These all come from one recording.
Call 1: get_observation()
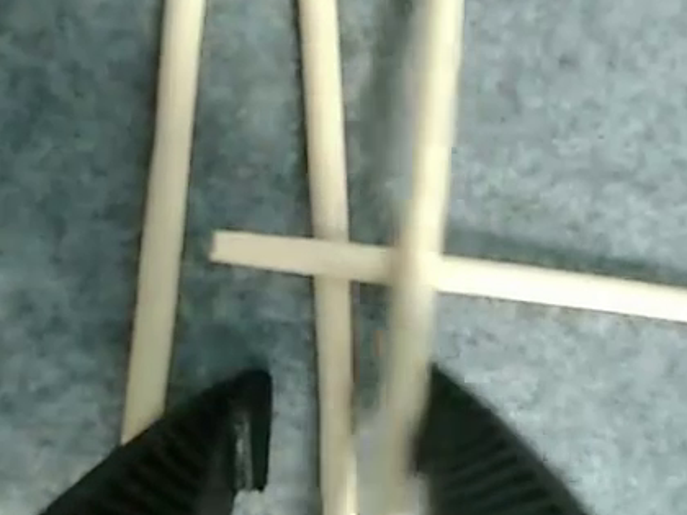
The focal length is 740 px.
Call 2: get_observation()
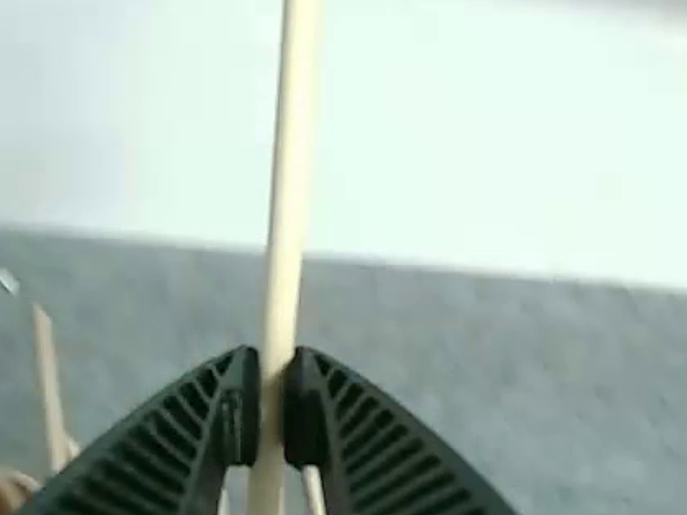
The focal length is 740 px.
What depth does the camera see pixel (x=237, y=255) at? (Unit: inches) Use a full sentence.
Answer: Looking through the camera, pixel (x=237, y=255) is about 20.0 inches away.
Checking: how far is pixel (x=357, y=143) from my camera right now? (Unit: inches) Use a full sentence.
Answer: The distance between the lens and pixel (x=357, y=143) is 17.6 inches.
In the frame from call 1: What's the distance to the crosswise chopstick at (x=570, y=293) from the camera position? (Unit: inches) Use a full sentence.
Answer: From the lens, the crosswise chopstick at (x=570, y=293) is about 5.0 inches away.
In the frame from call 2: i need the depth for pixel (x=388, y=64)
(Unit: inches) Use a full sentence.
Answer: The z-distance from the camera to pixel (x=388, y=64) is 16.1 inches.
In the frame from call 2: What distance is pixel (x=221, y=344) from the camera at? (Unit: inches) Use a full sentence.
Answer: The distance from the camera to pixel (x=221, y=344) is 17.9 inches.
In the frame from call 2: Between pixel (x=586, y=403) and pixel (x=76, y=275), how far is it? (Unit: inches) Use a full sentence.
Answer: As the crow flies, pixel (x=76, y=275) to pixel (x=586, y=403) is 13.1 inches.
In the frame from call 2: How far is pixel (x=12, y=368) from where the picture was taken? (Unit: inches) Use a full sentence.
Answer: The distance from the camera to pixel (x=12, y=368) comes out to 16.5 inches.
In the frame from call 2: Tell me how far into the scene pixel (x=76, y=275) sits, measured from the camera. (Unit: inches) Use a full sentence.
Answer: The distance from the camera to pixel (x=76, y=275) comes out to 18.7 inches.
